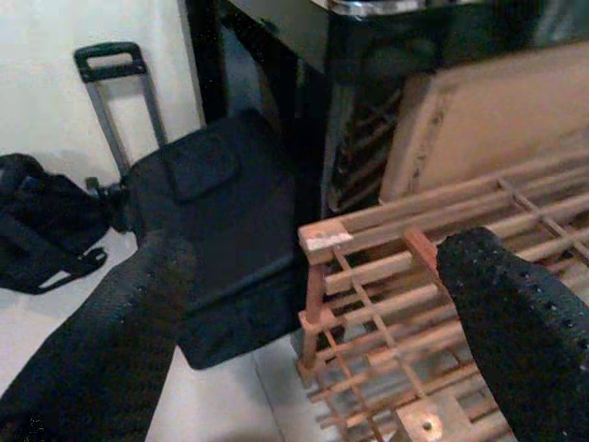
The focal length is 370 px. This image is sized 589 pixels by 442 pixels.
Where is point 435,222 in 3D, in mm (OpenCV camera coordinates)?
(170, 5, 434)

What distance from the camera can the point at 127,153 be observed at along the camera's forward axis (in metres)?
1.03

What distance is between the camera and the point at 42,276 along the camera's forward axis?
2.868 feet

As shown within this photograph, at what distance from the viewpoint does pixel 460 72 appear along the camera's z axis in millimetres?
388

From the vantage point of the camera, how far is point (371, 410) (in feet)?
1.53

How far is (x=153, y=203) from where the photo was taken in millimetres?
777

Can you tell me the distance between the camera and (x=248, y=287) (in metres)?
0.61

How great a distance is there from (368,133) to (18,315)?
903mm

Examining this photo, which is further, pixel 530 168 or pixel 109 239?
pixel 109 239

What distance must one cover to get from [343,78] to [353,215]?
0.16m

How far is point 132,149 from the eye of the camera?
1027 millimetres

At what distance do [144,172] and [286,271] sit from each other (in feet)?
1.41

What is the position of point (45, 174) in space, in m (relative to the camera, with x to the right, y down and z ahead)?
(-0.569, -0.102, 0.852)

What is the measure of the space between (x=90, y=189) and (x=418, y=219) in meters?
0.89

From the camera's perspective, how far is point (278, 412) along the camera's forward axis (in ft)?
2.30

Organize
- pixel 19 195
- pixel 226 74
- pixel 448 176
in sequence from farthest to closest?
pixel 226 74 > pixel 19 195 > pixel 448 176

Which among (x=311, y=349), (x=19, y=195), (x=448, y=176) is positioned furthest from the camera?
(x=19, y=195)

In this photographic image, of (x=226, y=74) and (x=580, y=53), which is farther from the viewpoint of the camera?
(x=226, y=74)

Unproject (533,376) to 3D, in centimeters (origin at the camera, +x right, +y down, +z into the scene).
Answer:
(4.4, 2.9, 6.7)

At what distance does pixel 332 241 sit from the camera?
40.4cm

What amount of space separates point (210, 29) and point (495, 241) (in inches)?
36.01

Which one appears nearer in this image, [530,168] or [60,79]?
[530,168]

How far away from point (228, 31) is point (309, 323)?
2.384ft
